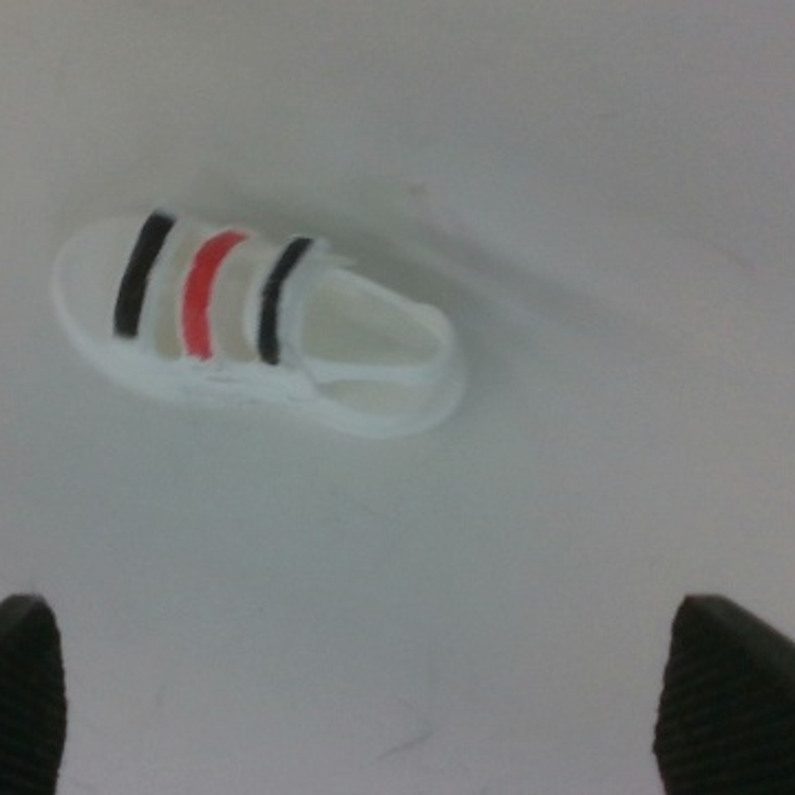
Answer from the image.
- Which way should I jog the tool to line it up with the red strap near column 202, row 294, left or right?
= left
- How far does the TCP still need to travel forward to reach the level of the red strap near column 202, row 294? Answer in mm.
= 171
